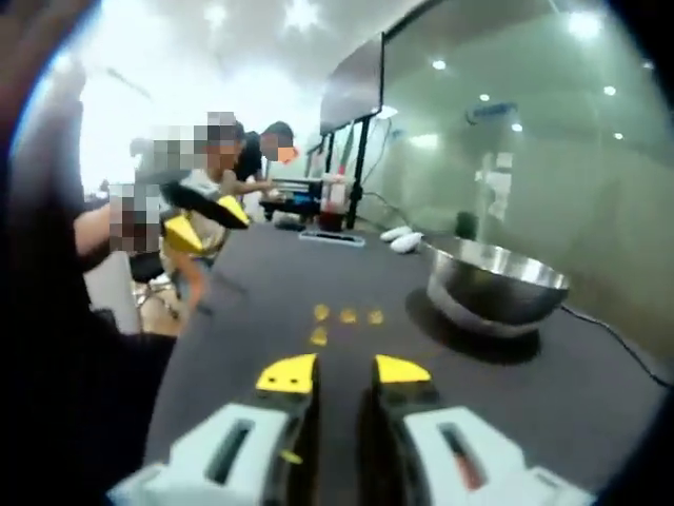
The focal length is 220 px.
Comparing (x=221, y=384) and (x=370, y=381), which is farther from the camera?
(x=370, y=381)

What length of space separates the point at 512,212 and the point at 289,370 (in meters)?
0.722

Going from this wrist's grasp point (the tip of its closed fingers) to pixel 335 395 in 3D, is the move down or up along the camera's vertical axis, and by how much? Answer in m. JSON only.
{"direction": "down", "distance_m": 0.042}

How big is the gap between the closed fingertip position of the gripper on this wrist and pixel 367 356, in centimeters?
5.8

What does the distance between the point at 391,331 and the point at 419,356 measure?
0.045 meters

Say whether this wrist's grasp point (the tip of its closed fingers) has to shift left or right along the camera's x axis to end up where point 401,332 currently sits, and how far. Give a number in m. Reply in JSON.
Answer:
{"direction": "right", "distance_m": 0.047}

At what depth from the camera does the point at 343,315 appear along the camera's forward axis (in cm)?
23.5

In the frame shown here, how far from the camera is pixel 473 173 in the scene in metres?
0.670

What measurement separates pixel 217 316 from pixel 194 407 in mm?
111

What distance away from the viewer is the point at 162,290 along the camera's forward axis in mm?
1269

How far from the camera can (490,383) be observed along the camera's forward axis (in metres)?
0.140

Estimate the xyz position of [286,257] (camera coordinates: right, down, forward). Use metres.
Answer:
(-0.110, 0.006, 0.401)

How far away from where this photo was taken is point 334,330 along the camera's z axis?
0.208 metres

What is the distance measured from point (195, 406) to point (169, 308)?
1524mm

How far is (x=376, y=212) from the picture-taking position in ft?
4.435

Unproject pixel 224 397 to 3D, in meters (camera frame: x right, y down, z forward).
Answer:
(-0.079, 0.094, 0.106)

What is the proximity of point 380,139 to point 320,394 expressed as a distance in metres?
1.444

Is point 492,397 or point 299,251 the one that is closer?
point 492,397

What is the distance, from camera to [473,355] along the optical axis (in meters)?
0.181

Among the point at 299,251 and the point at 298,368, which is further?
the point at 299,251

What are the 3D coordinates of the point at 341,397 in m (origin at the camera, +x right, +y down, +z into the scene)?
(-0.003, 0.098, 0.129)

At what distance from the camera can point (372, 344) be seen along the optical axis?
0.636ft

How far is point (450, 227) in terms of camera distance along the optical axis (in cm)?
80.3

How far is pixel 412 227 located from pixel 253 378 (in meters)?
1.002

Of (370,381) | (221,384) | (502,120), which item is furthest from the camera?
(502,120)

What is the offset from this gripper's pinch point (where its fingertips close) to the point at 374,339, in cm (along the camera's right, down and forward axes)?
(1.6, 2.7, 7.3)

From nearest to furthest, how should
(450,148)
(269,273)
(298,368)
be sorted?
(298,368)
(269,273)
(450,148)
